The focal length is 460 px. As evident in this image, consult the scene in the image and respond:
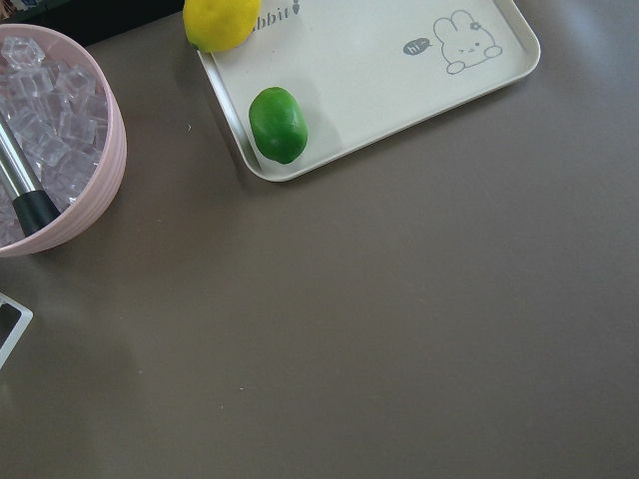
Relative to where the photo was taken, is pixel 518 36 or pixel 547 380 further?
pixel 518 36

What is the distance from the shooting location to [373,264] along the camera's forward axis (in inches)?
16.44

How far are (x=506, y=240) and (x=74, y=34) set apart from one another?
0.469 m

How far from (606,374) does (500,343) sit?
0.089 metres

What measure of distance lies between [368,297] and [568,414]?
189 millimetres

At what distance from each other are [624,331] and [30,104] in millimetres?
543

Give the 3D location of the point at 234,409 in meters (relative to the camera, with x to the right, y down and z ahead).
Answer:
(-0.073, 0.142, 0.395)

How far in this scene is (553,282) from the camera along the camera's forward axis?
406 mm

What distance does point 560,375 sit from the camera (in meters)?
0.389

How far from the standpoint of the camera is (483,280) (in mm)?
410

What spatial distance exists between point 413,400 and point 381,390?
2.8cm

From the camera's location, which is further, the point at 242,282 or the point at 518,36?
the point at 518,36

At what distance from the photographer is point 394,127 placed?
44.5cm

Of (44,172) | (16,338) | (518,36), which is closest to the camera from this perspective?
(44,172)

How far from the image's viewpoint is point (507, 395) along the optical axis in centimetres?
38.7

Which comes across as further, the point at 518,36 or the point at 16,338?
the point at 518,36

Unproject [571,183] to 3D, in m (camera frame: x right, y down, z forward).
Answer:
(0.231, -0.054, 0.426)

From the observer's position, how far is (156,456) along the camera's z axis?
0.390m

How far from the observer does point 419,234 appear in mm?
422

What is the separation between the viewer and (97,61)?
1.574ft

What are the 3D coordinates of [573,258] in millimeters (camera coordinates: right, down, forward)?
(224, 15, 410)

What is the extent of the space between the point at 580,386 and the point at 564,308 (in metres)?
0.065

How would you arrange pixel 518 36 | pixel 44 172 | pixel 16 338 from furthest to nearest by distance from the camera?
pixel 518 36, pixel 16 338, pixel 44 172
